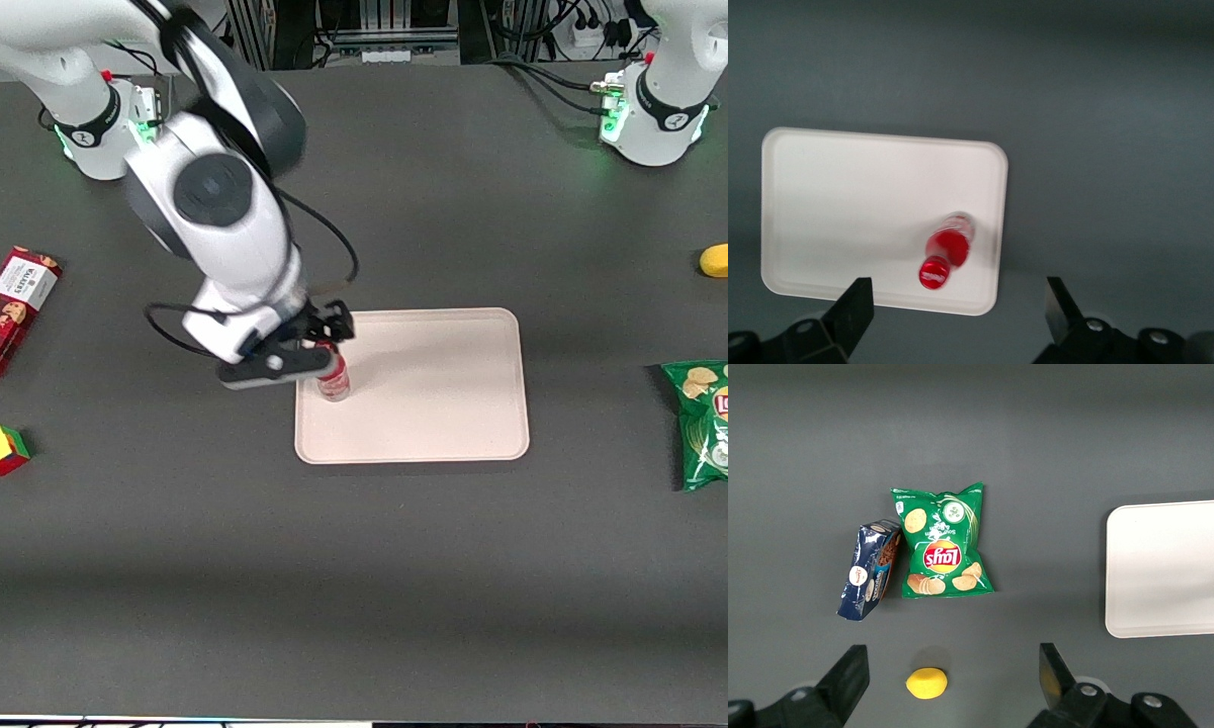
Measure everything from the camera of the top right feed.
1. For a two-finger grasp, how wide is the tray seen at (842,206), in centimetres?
Measured across, the tray seen at (842,206) comes to 25.5cm.
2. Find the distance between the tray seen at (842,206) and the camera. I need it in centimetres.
From the lens, the tray seen at (842,206) is about 43.5cm away.
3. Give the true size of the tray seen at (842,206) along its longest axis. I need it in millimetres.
Measured end to end, the tray seen at (842,206) is approximately 365mm.
